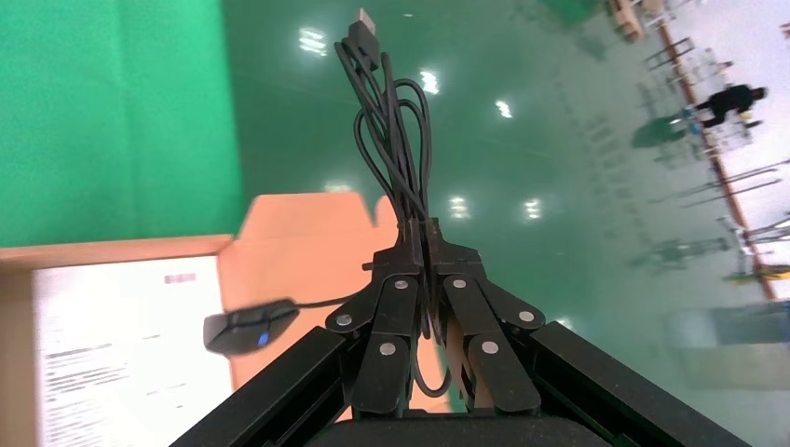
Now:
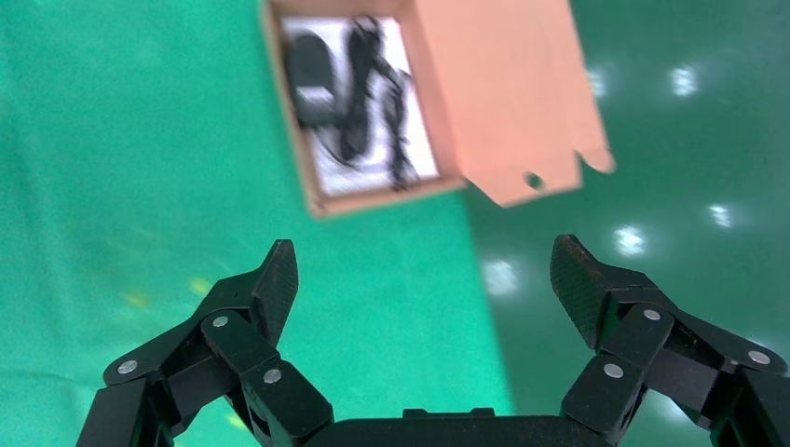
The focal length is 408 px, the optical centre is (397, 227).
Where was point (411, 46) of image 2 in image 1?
[227, 284]
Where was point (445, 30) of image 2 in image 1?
[270, 274]
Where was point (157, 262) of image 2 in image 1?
out of view
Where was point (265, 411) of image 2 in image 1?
on the gripper
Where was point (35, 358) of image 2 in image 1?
out of view
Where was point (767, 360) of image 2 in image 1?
on the gripper
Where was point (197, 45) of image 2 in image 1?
out of view
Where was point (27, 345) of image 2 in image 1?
out of view
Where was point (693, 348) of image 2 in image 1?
on the gripper
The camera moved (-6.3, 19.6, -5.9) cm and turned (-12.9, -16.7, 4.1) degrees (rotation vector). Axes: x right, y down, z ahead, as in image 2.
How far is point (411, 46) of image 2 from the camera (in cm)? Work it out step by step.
In image 1: (227, 284)
Lens distortion: small
Without the rotation = (227, 284) rotated by (12.9, 16.7, -4.1) degrees = (357, 197)
Parallax in y = 197 − 46 = 151 px
Pixels from centre = 197 − 227 = -30 px
Depth = (focal length × move down − pixels from centre × move ahead) / parallax = (408 × 19.6 − (-30) × (-5.9)) / 151 = (7996.8 − 177) / 151 = 7819.8 / 151 = 51.8 cm
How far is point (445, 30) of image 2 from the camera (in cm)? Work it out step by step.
In image 1: (270, 274)
Lens distortion: small
Without the rotation = (270, 274) rotated by (12.9, 16.7, -4.1) degrees = (394, 186)
Parallax in y = 186 − 30 = 156 px
Pixels from centre = 186 − 227 = -41 px
Depth = (focal length × move down − pixels from centre × move ahead) / parallax = (408 × 19.6 − (-41) × (-5.9)) / 156 = (7996.8 − 241.9) / 156 = 7754.9 / 156 = 49.7 cm
